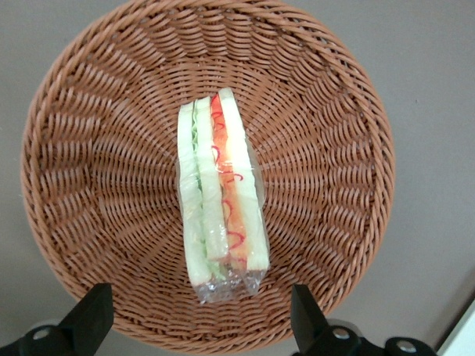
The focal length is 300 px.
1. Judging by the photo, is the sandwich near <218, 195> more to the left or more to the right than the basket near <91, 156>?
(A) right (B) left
(A)
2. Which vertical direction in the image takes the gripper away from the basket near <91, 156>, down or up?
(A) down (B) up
(A)
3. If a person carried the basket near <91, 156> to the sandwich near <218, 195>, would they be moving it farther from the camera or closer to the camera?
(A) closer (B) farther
(A)
